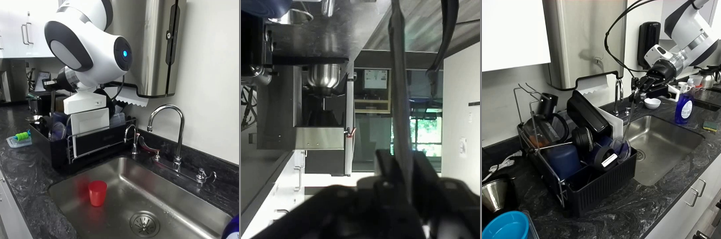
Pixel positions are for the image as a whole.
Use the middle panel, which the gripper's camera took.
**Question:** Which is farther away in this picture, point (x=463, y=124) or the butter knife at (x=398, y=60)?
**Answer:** point (x=463, y=124)

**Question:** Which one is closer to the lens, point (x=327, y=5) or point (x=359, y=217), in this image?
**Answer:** point (x=359, y=217)

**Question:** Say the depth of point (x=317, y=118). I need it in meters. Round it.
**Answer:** 1.7 m

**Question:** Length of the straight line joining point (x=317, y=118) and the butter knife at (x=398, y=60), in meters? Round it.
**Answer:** 1.6 m

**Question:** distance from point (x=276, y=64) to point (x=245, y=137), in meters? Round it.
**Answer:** 0.4 m

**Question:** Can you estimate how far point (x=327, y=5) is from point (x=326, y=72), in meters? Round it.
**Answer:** 1.4 m

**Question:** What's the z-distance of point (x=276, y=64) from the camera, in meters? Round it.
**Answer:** 1.6 m

